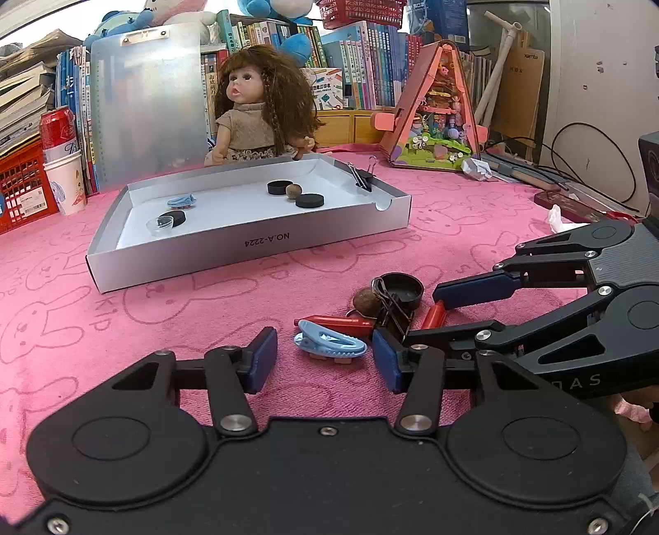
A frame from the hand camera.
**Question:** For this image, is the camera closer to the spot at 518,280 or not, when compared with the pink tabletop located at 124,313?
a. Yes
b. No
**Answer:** a

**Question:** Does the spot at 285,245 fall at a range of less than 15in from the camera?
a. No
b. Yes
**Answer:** b

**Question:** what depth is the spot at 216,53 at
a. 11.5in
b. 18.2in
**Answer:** b

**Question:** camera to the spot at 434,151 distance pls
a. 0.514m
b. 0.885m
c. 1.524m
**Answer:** a

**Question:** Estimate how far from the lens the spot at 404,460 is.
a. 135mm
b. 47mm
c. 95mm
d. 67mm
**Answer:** b

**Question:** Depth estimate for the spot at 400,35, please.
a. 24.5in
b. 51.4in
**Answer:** a

